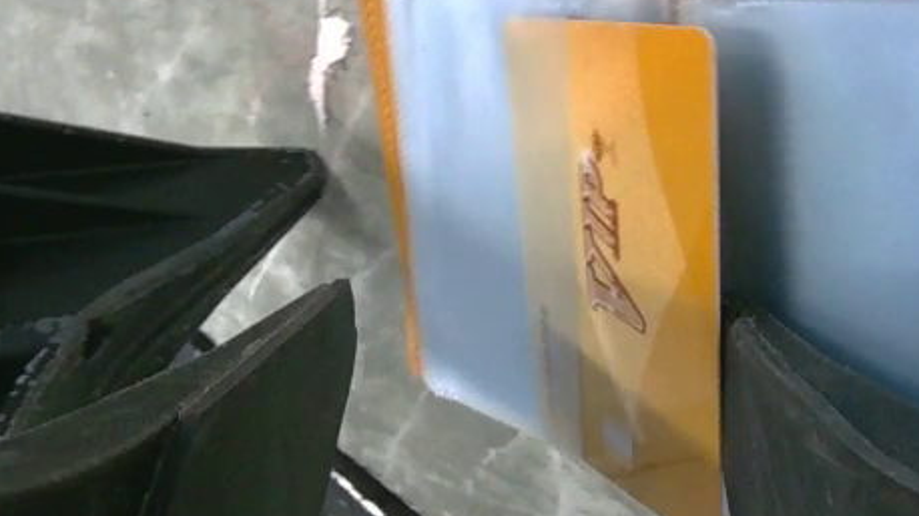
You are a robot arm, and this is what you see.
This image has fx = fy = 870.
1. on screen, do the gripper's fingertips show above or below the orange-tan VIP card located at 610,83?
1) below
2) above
1) below
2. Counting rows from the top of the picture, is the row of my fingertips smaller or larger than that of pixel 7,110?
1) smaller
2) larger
2) larger
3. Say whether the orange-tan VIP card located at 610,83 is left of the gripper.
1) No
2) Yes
1) No
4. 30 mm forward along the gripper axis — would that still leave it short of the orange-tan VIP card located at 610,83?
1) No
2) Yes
1) No
